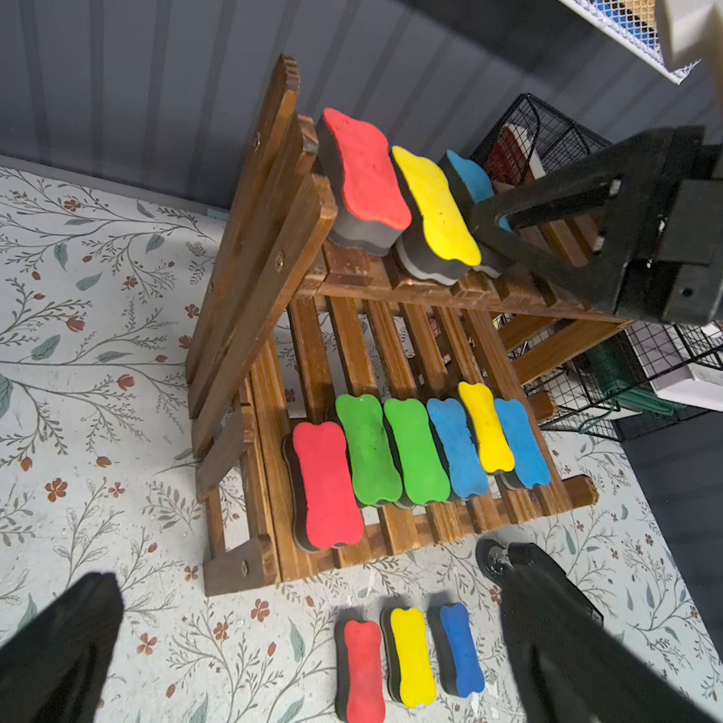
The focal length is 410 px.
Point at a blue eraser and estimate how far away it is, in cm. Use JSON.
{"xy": [447, 413], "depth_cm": 30.6}
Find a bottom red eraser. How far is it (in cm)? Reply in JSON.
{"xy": [359, 636], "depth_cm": 35.5}
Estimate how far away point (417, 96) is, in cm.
47.7
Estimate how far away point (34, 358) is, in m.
0.369
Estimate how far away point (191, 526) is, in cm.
35.9
